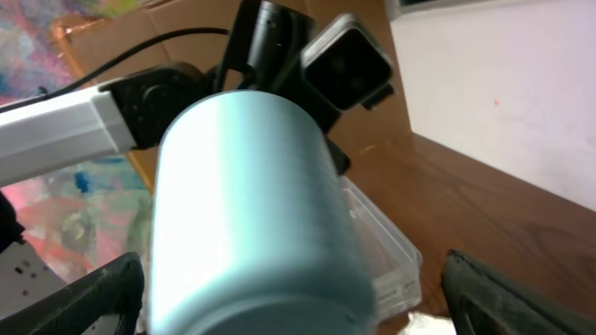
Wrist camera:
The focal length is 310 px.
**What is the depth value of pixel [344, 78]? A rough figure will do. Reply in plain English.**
Roughly 188 millimeters from the viewpoint.

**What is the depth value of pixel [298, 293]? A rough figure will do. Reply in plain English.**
Roughly 68 millimeters from the viewpoint.

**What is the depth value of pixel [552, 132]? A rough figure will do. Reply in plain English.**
Roughly 547 millimeters from the viewpoint.

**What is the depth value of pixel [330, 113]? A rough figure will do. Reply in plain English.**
Roughly 212 millimeters from the viewpoint.

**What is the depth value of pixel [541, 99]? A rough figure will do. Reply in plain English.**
Roughly 540 millimeters from the viewpoint.

